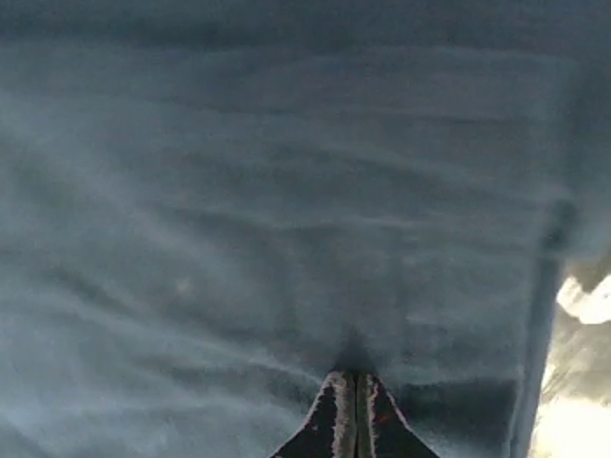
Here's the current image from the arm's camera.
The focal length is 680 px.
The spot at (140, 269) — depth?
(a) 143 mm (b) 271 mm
(a)
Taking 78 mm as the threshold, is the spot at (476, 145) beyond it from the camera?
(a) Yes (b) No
(a)
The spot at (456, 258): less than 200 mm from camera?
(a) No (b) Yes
(b)
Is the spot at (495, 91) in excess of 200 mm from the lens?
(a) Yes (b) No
(b)
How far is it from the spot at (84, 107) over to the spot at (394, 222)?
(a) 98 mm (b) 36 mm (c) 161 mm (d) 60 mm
(d)
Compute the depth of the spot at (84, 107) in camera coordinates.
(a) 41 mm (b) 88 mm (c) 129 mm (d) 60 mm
(c)
